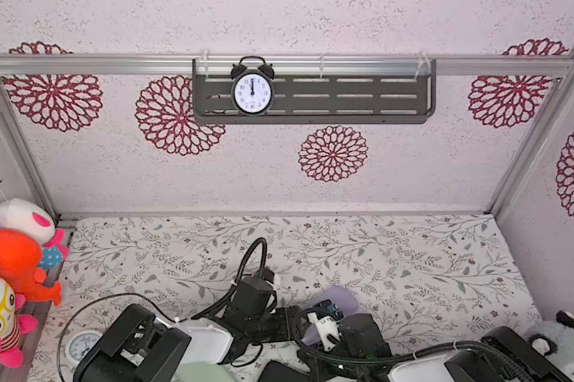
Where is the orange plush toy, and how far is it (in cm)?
(2, 253), 91.6 cm
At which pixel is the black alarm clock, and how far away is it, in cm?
(253, 93), 92.0 cm
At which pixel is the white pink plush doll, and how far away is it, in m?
(16, 214), 0.961 m
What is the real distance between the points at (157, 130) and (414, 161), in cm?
63.4
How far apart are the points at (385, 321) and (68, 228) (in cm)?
84.7
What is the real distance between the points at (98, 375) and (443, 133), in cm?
94.9
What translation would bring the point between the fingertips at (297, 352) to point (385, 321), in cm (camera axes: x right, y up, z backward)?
20.3, 5.7, -6.4
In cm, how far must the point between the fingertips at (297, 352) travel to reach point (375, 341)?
22.9
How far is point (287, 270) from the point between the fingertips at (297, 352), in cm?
22.9
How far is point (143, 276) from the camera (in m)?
1.119
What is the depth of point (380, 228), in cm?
121.8
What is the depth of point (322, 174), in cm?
120.5
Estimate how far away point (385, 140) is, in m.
1.122
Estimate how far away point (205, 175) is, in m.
1.188
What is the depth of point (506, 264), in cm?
114.1
